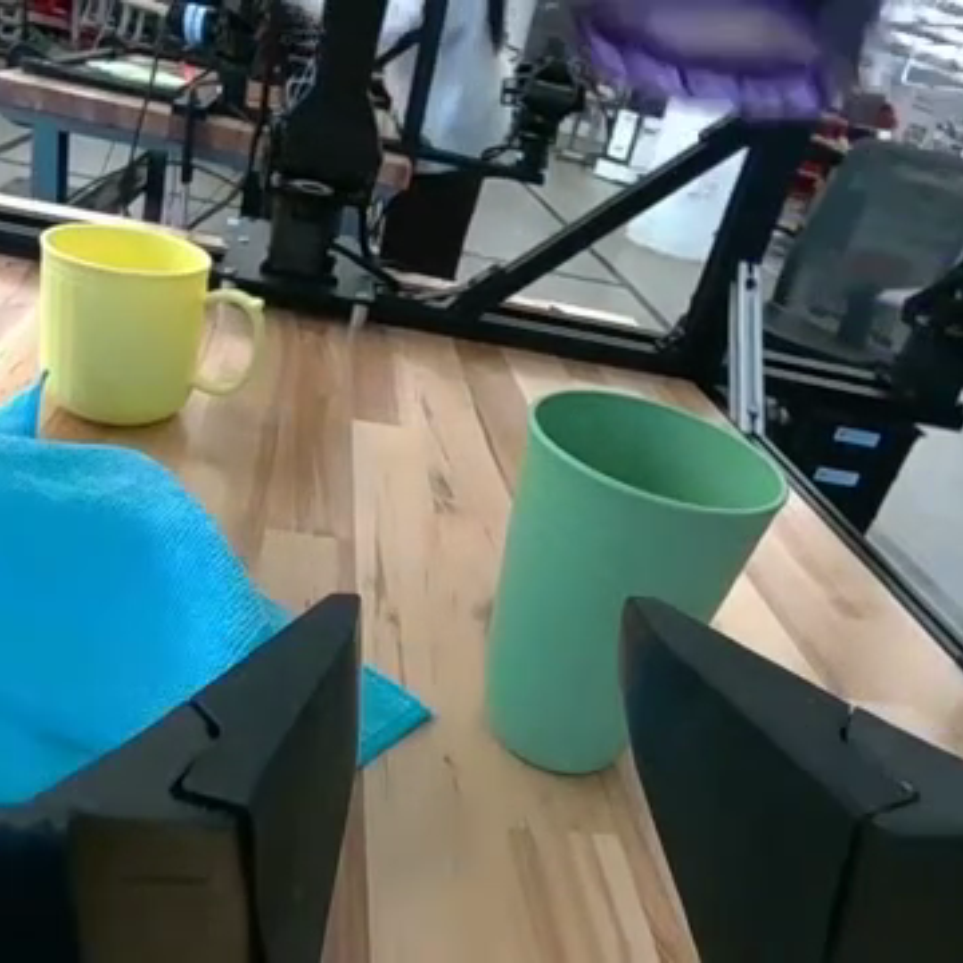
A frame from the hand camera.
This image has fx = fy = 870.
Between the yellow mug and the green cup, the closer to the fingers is the green cup.
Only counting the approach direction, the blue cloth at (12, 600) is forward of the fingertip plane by 15.8 centimeters.
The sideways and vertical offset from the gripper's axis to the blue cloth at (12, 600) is 14.7 centimeters to the left and 7.6 centimeters down.
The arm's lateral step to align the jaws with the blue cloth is 14.7 centimeters to the left.
